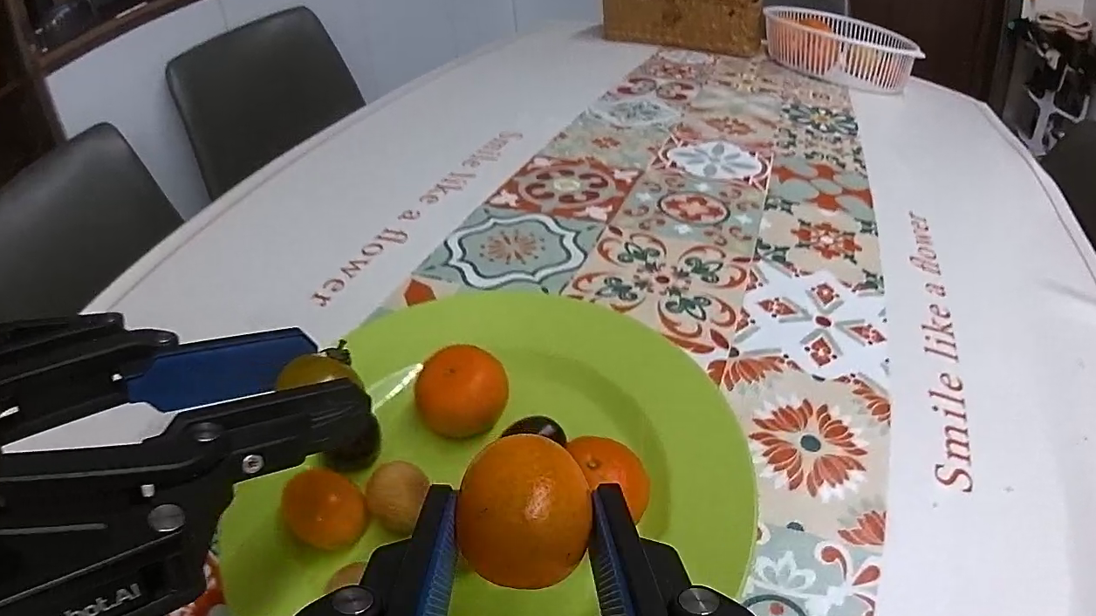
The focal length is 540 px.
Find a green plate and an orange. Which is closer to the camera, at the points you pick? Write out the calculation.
Green plate: pixel (691, 382), depth ≈ 22.6 cm
Orange: pixel (525, 513), depth ≈ 10.4 cm
Compare the depths: 10.4 < 22.6
Closer: orange
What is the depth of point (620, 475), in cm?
18.0
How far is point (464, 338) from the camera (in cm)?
26.7
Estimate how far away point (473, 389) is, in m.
0.218
